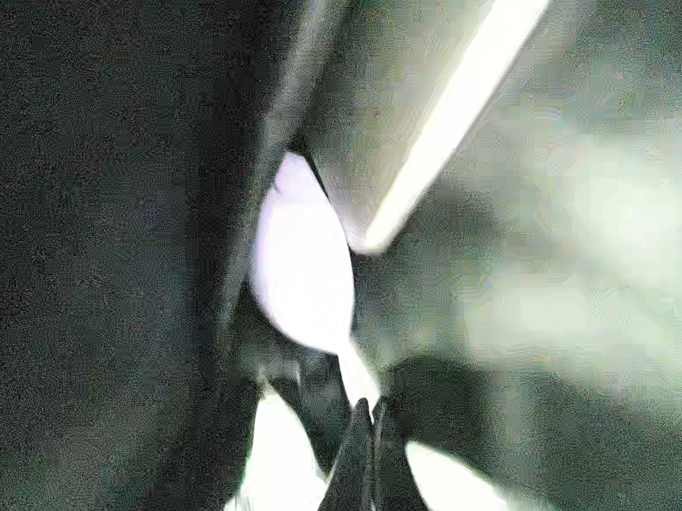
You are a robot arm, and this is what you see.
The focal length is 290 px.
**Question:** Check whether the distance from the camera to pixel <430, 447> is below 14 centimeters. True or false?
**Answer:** true

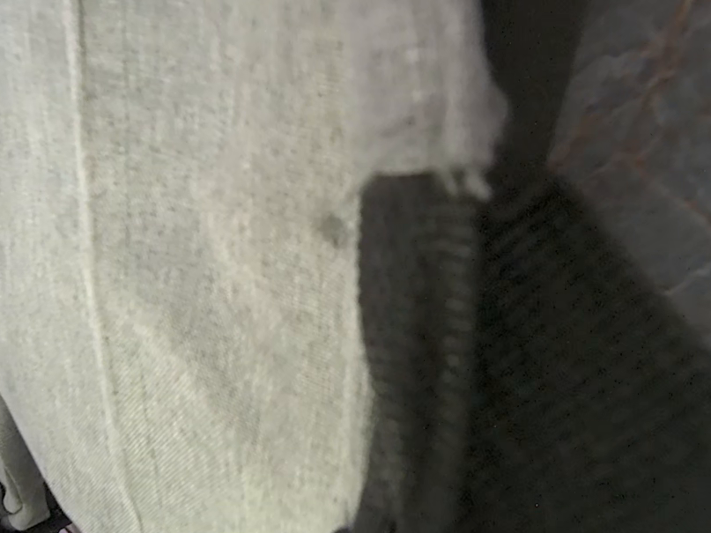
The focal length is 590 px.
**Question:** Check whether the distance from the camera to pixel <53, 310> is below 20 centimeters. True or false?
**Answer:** true

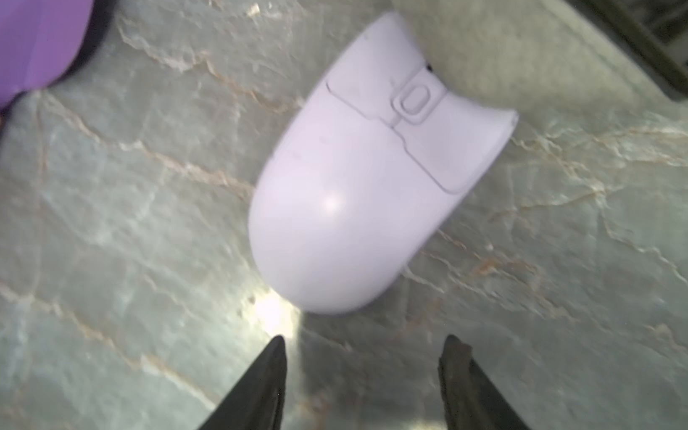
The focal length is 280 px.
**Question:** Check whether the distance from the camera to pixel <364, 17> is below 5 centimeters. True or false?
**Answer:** false

